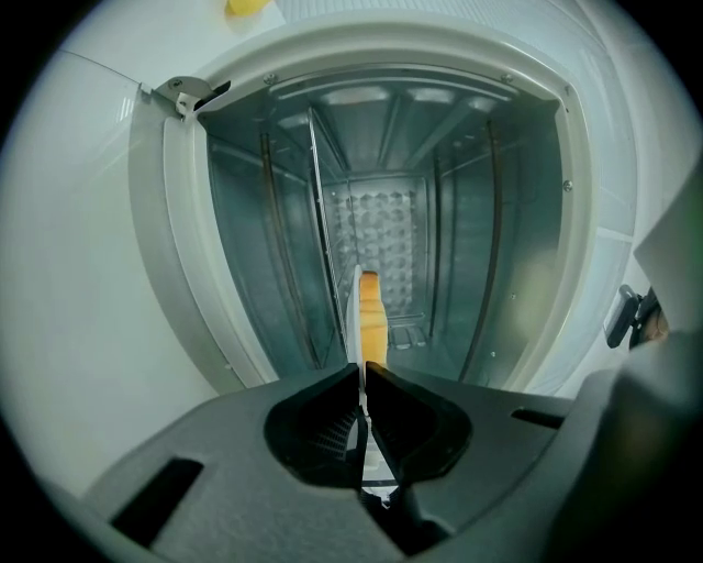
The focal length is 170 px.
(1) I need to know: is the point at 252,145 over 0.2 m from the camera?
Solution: nope
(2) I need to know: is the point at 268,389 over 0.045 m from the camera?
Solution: yep
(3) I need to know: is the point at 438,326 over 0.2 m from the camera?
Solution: yep
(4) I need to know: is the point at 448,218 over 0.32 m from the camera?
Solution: nope
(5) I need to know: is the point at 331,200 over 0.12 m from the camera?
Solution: yep
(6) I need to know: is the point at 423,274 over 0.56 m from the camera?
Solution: nope
